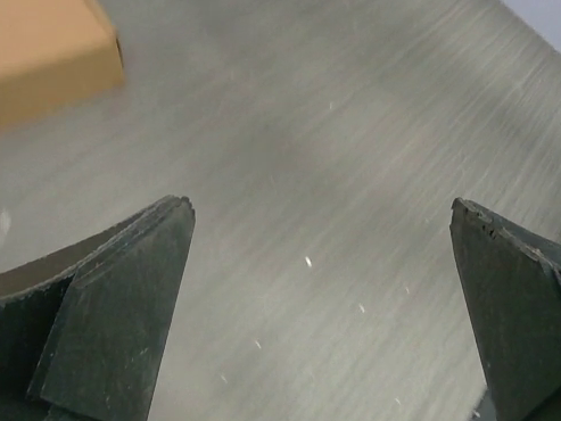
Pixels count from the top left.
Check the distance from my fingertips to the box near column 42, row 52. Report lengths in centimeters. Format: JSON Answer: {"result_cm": 30.7}
